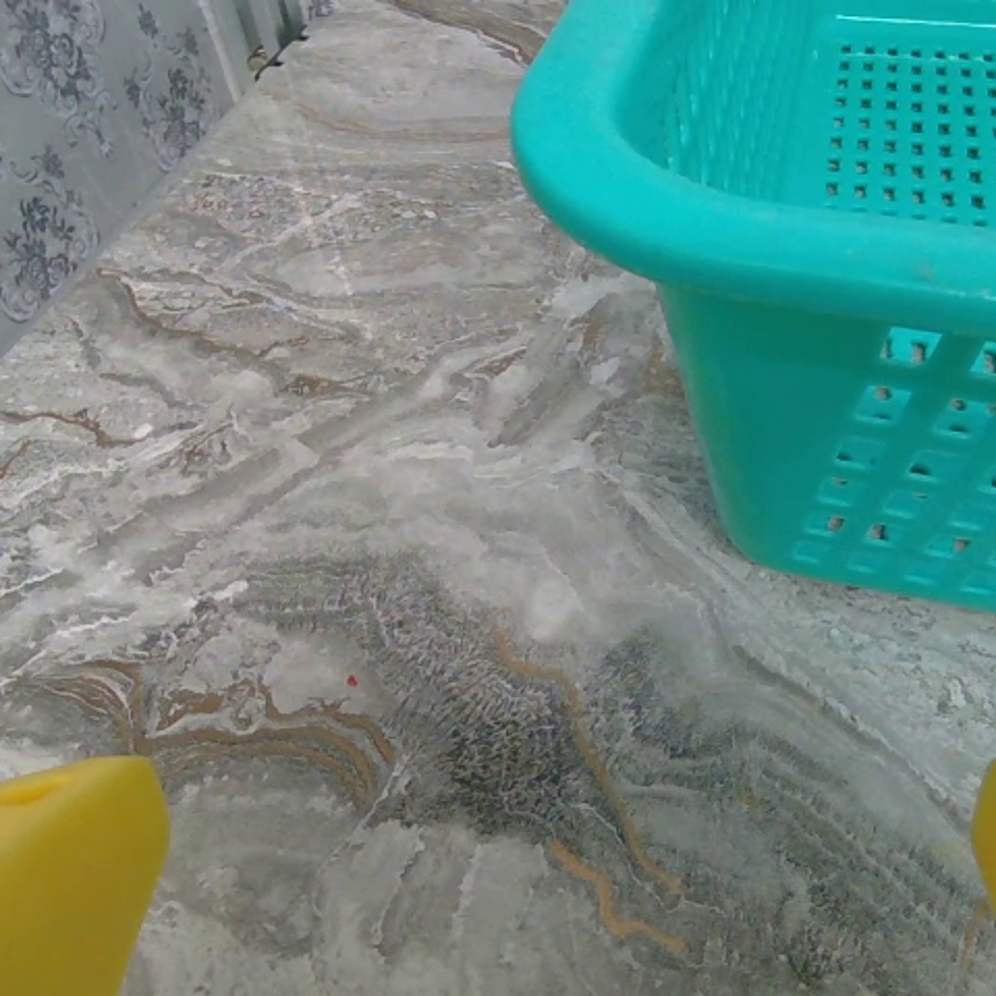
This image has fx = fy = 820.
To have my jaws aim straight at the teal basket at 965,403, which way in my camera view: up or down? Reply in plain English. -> It's up.
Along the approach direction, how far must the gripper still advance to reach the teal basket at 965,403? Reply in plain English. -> The teal basket at 965,403 is 41 mm ahead.
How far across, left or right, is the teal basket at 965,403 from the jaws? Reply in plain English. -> Should be 57 mm right.
